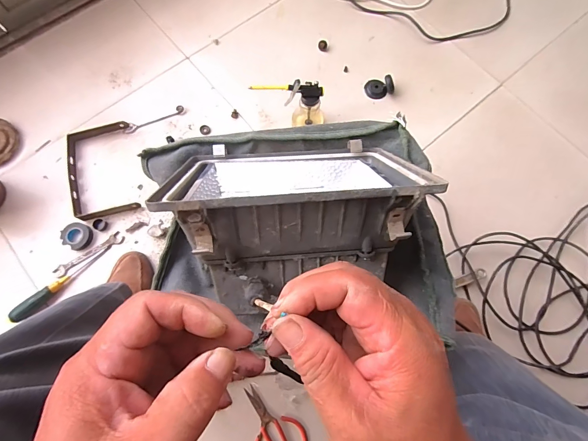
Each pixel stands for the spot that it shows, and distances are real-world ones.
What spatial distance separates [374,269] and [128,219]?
61.1 centimetres

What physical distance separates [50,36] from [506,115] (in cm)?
117.6

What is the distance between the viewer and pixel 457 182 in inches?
30.80

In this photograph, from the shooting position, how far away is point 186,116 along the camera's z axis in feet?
2.649

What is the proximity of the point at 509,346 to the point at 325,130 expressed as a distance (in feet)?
1.995

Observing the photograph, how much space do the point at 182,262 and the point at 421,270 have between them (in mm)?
317

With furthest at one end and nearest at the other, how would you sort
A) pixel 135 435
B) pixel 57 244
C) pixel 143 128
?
pixel 143 128 > pixel 57 244 > pixel 135 435

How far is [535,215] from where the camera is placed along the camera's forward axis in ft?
2.511

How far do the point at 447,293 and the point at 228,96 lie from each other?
0.675 metres

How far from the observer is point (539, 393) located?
1.180 feet

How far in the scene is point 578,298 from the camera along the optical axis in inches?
27.39

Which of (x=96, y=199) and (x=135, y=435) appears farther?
(x=96, y=199)

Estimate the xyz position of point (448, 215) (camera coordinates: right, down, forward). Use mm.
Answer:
(357, -12, 761)

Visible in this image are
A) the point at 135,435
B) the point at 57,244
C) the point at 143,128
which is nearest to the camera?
the point at 135,435

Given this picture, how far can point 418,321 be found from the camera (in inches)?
6.42

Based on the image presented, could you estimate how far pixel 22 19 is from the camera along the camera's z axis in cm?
83.3

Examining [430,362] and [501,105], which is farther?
[501,105]

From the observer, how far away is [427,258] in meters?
0.420

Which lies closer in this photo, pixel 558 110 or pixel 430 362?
pixel 430 362

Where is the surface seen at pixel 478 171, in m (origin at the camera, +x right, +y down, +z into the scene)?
(0.446, -0.117, 0.795)

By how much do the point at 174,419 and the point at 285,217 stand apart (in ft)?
0.617

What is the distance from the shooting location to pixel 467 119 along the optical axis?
0.830 m

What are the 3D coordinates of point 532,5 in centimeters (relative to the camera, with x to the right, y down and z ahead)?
(67.0, -60.5, 92.4)
